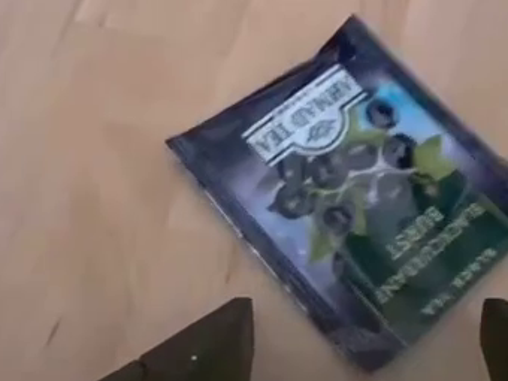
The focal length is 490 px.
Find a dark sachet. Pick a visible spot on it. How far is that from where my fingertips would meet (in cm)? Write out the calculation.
Where the fingertips would meet: pixel (374, 318), depth ≈ 10.9 cm
Dark sachet: pixel (356, 248), depth ≈ 11.7 cm
Ahead = object depth − fingertip depth = 11.7 − 10.9 = 0.8 cm
Right of the fingertips ≈ -0.4 cm
Down from the fingertips ≈ -1.5 cm
Total distance = √(ahead² + right² + down²) = √(0.8² + (-0.4)² + (-1.5)²) = 1.7 cm
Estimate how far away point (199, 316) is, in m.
0.112
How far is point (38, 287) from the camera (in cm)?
11.2
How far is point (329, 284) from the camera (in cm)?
11.4
